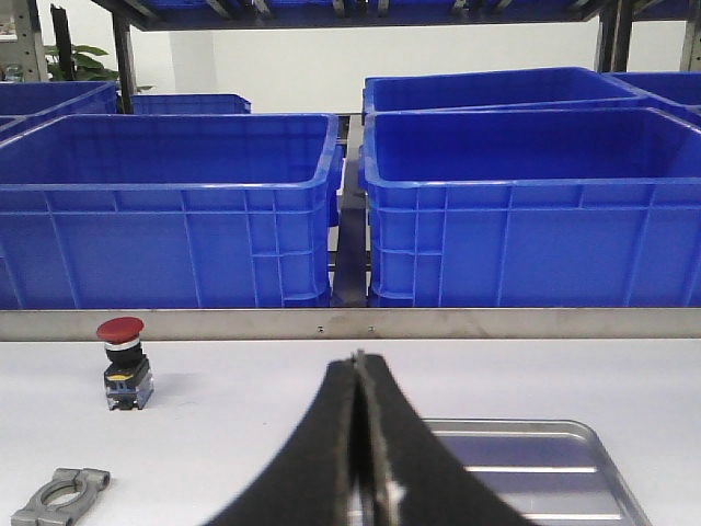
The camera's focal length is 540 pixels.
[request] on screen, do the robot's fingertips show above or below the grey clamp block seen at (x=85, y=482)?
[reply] In the camera image, the robot's fingertips are above the grey clamp block seen at (x=85, y=482).
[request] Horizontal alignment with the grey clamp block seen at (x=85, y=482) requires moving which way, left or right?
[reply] Going by the photo, left.
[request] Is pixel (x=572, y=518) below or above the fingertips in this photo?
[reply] Pixel (x=572, y=518) appears below the fingertips in the photo.
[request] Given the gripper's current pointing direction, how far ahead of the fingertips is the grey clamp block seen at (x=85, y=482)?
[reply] Approx. 7.9in.
